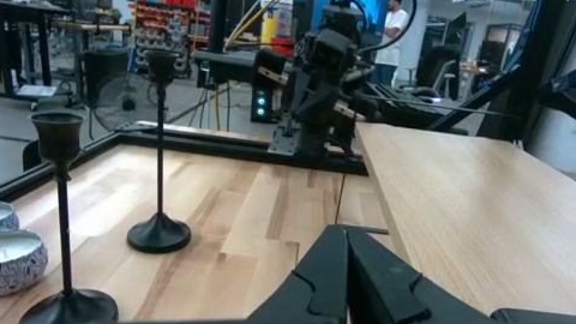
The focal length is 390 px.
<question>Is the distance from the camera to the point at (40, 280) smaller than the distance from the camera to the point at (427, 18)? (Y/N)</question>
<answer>Y</answer>
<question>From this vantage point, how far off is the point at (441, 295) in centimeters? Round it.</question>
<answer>7</answer>
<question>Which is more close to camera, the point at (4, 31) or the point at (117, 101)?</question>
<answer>point at (4, 31)</answer>
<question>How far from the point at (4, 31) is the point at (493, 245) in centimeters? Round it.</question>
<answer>446</answer>
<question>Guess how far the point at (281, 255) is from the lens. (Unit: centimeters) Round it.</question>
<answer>45</answer>
